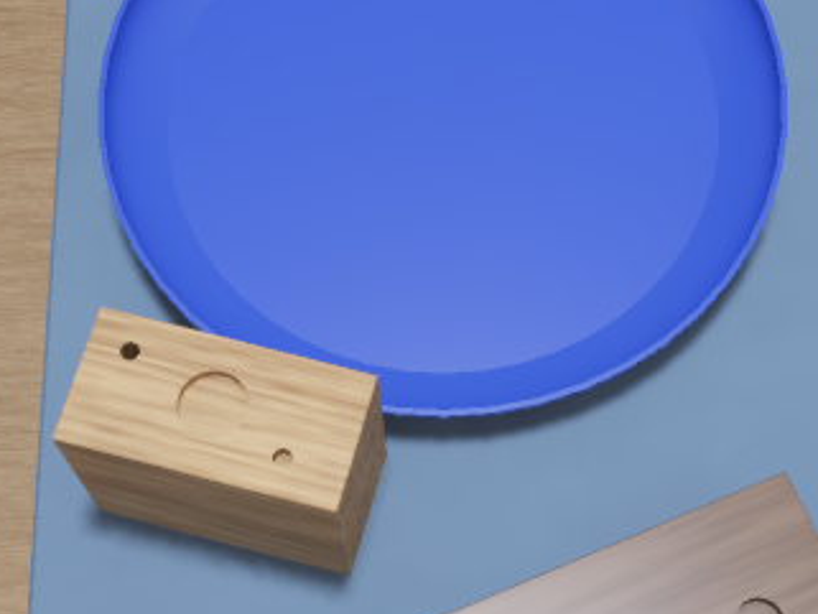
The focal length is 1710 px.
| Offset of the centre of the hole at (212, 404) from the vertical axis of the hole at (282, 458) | 0.03 m |
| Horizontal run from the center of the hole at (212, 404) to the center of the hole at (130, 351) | 0.03 m |
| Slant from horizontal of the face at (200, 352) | 0 degrees |
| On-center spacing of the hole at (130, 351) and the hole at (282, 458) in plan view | 0.06 m |
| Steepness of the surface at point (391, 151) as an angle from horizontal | 0 degrees |
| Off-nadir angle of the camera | 24 degrees |
